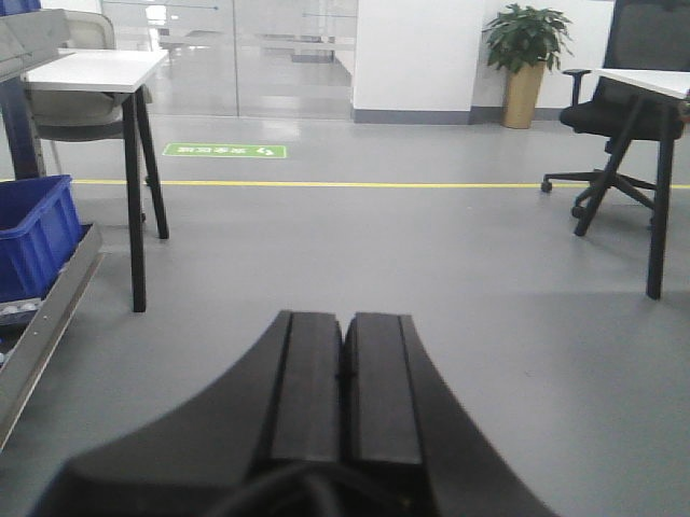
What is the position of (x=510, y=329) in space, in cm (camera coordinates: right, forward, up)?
(57.4, 172.9, -30.9)

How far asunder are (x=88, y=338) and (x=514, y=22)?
3708 millimetres

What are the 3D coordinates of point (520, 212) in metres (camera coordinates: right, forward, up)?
(0.933, 2.665, 0.105)

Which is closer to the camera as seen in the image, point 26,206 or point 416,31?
point 26,206

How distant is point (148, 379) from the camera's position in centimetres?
144.1

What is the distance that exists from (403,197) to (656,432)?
1664 mm

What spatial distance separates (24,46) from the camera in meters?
1.173

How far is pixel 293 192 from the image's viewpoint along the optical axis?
279.7 cm

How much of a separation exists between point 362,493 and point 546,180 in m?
3.151

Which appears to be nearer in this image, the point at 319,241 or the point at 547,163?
the point at 319,241

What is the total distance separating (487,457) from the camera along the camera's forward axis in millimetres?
78

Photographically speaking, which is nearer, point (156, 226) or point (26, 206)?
point (26, 206)

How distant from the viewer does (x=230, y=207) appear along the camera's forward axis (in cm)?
257.3

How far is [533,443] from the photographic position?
1299mm

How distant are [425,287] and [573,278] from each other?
0.594 meters

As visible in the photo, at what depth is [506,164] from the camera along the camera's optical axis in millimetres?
3410

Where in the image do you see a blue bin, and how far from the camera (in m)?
(32, 228), 1.171 m

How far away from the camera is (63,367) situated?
4.822ft
